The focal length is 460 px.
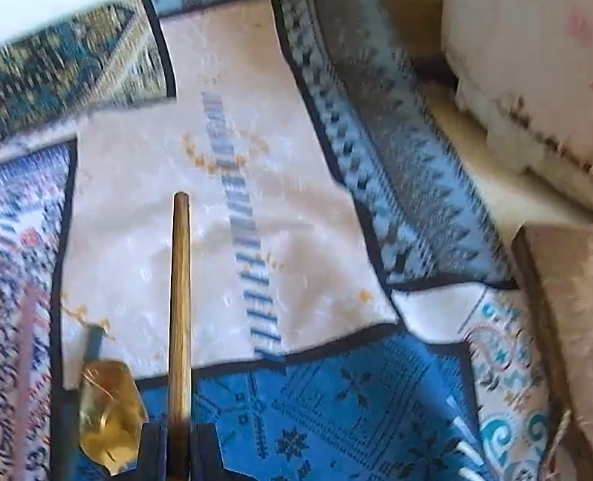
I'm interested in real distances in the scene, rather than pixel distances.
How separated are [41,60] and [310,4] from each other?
0.213 meters

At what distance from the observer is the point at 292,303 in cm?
21.4

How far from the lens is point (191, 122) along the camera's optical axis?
303 mm

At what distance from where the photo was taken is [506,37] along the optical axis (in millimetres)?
223

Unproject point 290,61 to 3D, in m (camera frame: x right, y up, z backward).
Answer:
(0.002, 0.134, -0.327)

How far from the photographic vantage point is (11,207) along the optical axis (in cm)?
26.0

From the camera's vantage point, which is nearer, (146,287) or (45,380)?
(45,380)

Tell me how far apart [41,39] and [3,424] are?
294mm

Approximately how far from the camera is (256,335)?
205 mm

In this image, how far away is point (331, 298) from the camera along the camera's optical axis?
0.211 meters

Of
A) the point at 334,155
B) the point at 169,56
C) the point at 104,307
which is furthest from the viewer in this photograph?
the point at 169,56

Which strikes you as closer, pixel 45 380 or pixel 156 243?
pixel 45 380

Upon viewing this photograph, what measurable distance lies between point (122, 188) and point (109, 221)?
2.7 centimetres

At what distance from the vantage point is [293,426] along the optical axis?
0.180 metres

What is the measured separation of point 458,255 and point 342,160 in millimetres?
90

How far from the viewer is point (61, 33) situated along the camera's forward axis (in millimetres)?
302

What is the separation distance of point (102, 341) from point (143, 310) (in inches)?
0.99

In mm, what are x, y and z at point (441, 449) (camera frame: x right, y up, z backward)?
(60, -75, -157)

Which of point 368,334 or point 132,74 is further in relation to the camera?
point 132,74

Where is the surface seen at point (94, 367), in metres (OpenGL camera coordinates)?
(-0.084, -0.053, -0.174)

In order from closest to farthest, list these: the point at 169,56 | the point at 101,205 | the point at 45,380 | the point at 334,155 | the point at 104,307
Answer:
the point at 45,380
the point at 104,307
the point at 101,205
the point at 334,155
the point at 169,56

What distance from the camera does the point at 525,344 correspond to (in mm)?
202

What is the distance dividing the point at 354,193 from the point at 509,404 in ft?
0.454
